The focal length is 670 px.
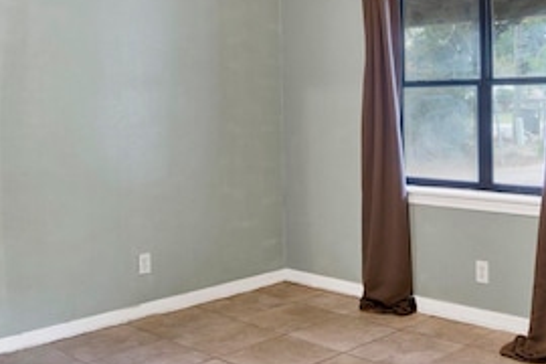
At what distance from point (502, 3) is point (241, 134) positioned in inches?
78.7

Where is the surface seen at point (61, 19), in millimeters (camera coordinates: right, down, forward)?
(-1146, -922, 3987)

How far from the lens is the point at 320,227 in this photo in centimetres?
470

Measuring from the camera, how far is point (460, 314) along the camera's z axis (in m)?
3.90

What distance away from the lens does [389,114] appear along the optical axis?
4030 mm

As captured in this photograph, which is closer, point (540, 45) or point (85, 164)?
point (540, 45)

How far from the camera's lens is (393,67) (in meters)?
4.01

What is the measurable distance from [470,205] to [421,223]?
1.27 feet

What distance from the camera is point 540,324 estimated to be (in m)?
3.28

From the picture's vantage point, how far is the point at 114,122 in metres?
4.22

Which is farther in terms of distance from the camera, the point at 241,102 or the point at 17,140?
the point at 241,102

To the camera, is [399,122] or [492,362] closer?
[492,362]

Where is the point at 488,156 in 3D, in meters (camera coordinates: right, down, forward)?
(1.24, -0.14, 3.74)

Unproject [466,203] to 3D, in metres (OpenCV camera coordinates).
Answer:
(1.11, 0.13, 3.79)

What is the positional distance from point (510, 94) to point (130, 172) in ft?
7.54

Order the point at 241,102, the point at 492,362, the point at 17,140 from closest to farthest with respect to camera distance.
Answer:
the point at 492,362 < the point at 17,140 < the point at 241,102

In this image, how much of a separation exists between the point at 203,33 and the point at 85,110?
0.89 meters

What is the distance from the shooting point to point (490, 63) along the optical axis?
3.65m

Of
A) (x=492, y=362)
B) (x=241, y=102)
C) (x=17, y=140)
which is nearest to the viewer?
(x=492, y=362)

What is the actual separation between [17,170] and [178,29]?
1235 mm

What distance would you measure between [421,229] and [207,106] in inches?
63.4

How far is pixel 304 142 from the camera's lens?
4.74 m

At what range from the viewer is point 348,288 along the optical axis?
4563 millimetres
